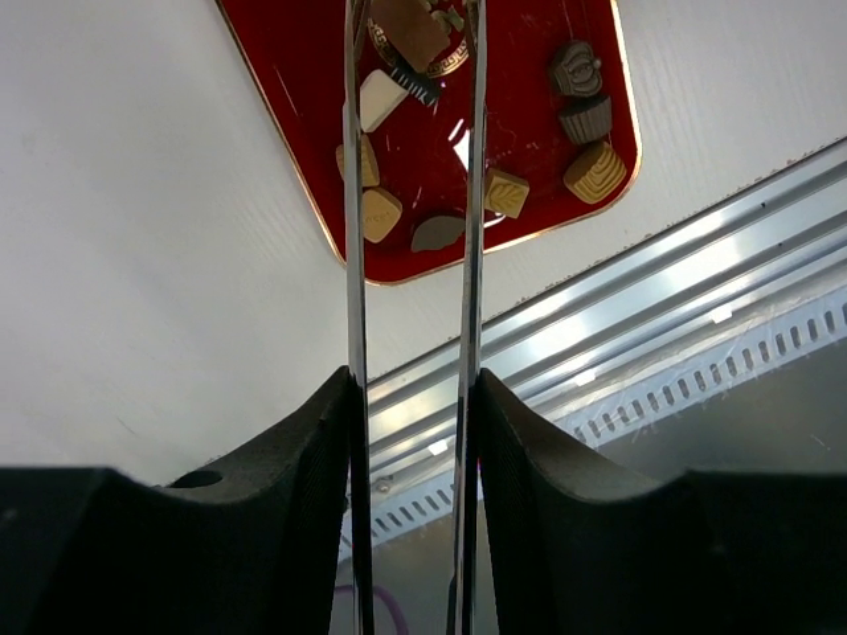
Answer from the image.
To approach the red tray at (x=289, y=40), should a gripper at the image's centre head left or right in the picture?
left
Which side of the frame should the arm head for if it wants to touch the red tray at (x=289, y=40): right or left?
left
